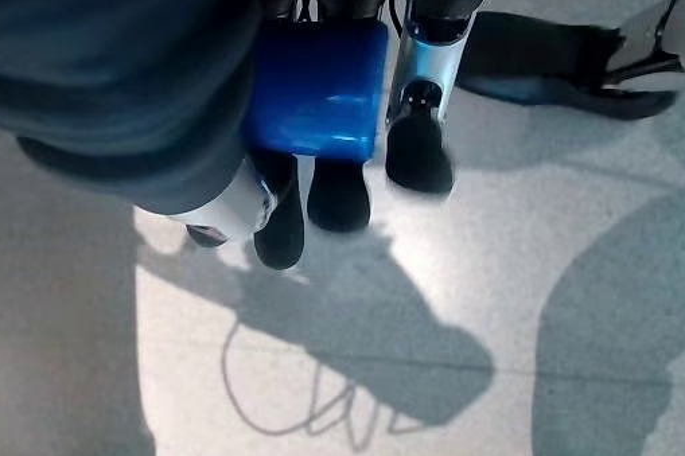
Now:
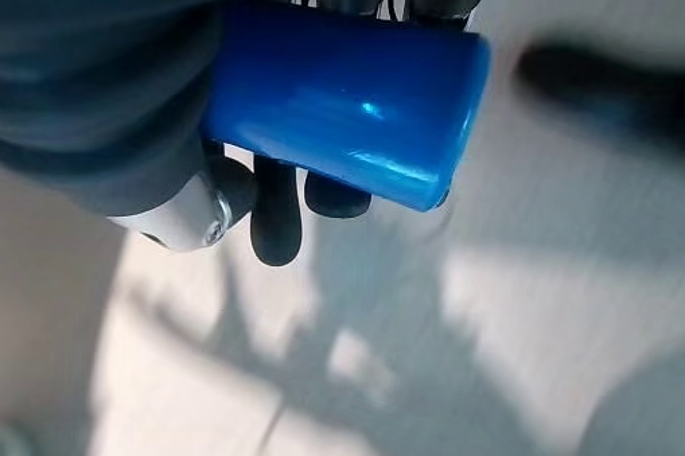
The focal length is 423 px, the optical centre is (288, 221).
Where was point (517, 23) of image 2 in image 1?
hidden
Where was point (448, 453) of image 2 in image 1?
[443, 421]
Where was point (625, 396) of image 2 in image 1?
[571, 338]
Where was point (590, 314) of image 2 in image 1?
[527, 279]
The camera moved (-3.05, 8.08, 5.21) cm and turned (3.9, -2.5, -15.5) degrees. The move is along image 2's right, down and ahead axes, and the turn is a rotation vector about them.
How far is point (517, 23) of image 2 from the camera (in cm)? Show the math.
Same point in image 1: hidden, so can't triangulate
Depth ≈ 43.2 cm
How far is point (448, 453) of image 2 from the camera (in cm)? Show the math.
Same point in image 1: (443, 421)
Lens distortion: small
Without the rotation = (443, 421) rotated by (-3.9, 2.5, 15.5) degrees = (404, 500)
Parallax in y = 500 - 453 = 47 px
Pixels from centre = 500 - 221 = 279 px
Depth = (focal length · move down - pixels from centre · move ahead) / parallax = (423 · 8.08 - 279 · 5.21) / 47 = (3417.84 - 1453.59) / 47 = 1964.25 / 47 = 41.8 cm
